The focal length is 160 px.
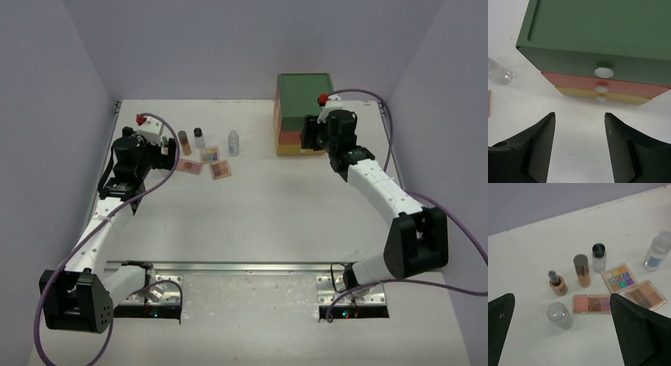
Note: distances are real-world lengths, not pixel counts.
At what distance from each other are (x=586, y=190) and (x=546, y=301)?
1.194 ft

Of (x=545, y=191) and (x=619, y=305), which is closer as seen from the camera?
(x=619, y=305)

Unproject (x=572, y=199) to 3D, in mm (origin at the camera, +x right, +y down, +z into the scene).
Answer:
(-23, -245, 523)

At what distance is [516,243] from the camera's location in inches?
20.67

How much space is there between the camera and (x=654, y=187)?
22.15 inches

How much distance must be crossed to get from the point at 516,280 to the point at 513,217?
22.0 centimetres

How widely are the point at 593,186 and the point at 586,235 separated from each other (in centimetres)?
15.2

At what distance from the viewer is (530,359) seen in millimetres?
354

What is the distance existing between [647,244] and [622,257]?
8.2 cm

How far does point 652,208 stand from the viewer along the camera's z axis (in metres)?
0.525

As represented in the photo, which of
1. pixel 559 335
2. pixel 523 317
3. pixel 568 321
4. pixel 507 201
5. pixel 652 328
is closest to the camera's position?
pixel 652 328

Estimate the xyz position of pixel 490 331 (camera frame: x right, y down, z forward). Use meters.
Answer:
(-0.059, 0.038, 0.100)

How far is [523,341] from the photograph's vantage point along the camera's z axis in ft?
1.229

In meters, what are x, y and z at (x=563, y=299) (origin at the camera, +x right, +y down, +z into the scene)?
(-0.043, 0.066, 0.414)

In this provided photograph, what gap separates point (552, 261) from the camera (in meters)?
0.473

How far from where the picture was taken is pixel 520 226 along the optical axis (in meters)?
0.559

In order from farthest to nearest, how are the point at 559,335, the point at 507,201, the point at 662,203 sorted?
1. the point at 662,203
2. the point at 507,201
3. the point at 559,335

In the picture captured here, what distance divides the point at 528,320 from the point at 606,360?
8.24 inches

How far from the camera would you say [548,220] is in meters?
0.555

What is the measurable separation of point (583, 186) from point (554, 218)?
0.137 metres

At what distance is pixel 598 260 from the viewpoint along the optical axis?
385 mm

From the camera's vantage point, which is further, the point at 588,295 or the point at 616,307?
the point at 588,295

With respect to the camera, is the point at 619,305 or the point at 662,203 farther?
the point at 662,203
